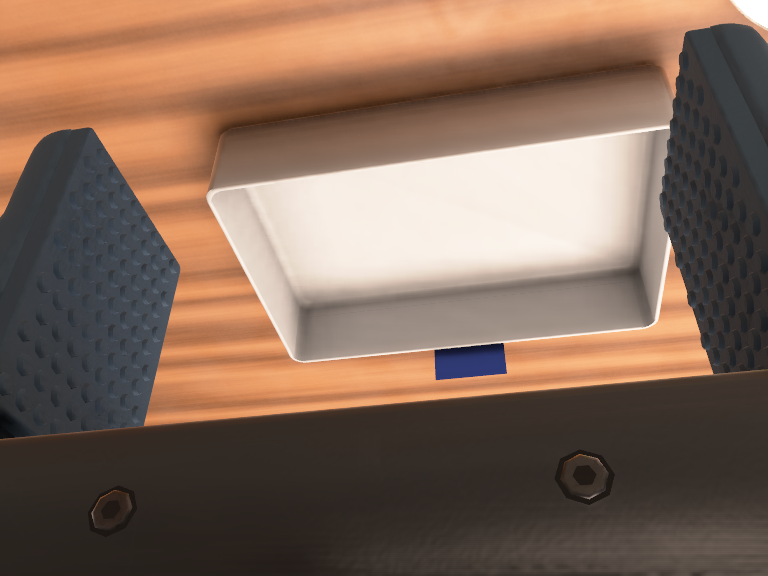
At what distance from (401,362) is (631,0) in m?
0.36

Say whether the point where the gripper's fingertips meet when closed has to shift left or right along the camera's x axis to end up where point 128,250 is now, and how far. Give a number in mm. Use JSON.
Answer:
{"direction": "left", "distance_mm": 47}

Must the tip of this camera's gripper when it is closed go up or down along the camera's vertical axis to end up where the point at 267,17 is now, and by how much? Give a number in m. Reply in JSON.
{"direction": "up", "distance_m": 0.120}

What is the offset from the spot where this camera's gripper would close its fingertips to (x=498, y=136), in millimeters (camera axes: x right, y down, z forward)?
(59, -58, 254)

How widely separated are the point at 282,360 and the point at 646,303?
306mm

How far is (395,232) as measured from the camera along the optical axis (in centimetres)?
50.4

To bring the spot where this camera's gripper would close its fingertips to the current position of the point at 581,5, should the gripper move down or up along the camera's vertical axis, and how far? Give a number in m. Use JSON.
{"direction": "up", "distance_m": 0.124}

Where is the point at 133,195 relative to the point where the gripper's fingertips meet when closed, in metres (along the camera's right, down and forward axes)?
(-0.047, 0.004, 0.005)

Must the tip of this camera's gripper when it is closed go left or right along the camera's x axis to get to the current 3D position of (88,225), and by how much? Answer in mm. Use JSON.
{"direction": "left", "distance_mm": 49}

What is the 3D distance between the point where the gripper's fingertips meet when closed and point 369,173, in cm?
33.6

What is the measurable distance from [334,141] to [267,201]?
0.09 meters

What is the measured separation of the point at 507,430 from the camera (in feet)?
0.21

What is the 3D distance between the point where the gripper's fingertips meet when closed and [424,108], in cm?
29.2

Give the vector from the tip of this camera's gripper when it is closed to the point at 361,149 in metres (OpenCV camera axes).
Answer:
(-0.014, -0.054, 0.269)

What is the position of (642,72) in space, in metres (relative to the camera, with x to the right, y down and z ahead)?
(0.140, -0.116, 0.393)

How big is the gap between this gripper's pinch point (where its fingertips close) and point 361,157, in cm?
26.9

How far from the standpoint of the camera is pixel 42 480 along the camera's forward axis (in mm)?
72

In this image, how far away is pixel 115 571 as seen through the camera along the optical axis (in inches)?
2.54

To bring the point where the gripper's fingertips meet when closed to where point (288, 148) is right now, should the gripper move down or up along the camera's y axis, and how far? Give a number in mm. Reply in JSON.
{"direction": "up", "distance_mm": 57}

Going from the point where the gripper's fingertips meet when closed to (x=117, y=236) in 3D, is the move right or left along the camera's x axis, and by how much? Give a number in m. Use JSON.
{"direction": "left", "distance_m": 0.048}
